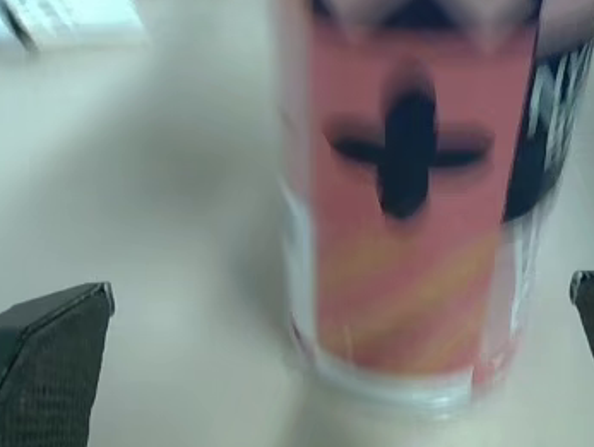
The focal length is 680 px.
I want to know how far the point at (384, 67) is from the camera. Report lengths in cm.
11.2 cm
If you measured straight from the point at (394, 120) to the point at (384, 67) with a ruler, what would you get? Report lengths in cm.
1.0 cm
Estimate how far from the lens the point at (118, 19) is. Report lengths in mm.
353 mm
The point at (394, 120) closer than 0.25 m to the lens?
yes
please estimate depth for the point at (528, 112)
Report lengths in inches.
4.6 in
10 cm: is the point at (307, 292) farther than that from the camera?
yes
